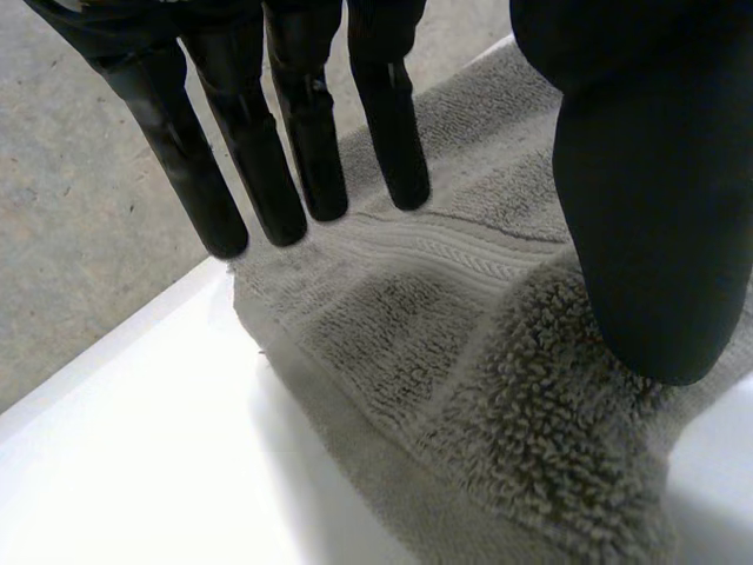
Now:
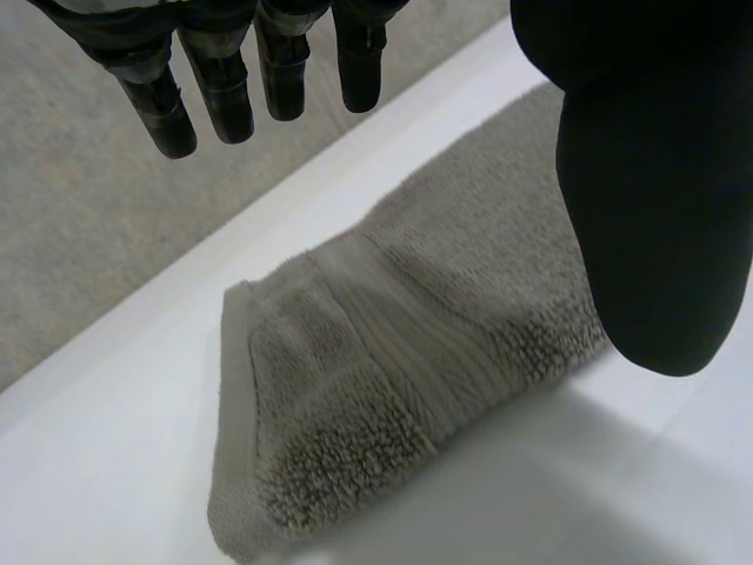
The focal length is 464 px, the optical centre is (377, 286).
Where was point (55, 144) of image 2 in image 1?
[16, 197]
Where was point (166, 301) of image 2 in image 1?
[122, 348]
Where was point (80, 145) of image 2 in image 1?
[41, 198]
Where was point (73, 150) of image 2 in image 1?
[34, 202]
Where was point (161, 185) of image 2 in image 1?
[124, 234]
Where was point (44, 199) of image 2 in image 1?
[3, 251]
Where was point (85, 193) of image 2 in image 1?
[45, 244]
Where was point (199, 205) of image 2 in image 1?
[162, 253]
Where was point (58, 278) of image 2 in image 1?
[15, 330]
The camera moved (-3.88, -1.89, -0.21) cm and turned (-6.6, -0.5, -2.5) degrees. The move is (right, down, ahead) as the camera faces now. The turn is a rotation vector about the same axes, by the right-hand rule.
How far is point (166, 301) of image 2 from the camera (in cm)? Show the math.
Same point in image 1: (122, 348)
Lens distortion: small
Without the rotation = (122, 348) rotated by (6.6, 0.5, 2.5) degrees = (128, 283)
Parallax in x = 128 - 166 = -38 px
Pixels from centre = 128 - 377 = -249 px
Depth = (focal length × move right - pixels from centre × move ahead) / parallax = (464 × (-3.88) - (-249) × (-0.21)) / (-38) = (-1800.32 - 52.29) / (-38) = -1852.61 / (-38) = 48.8 cm
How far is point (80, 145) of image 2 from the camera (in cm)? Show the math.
Same point in image 1: (41, 198)
Lens distortion: small
Without the rotation = (41, 198) rotated by (6.6, 0.5, 2.5) degrees = (42, 127)
Parallax in x = 42 - 80 = -38 px
Pixels from centre = 42 - 377 = -335 px
Depth = (focal length × move right - pixels from centre × move ahead) / parallax = (464 × (-3.88) - (-335) × (-0.21)) / (-38) = (-1800.32 - 70.35) / (-38) = -1870.67 / (-38) = 49.2 cm
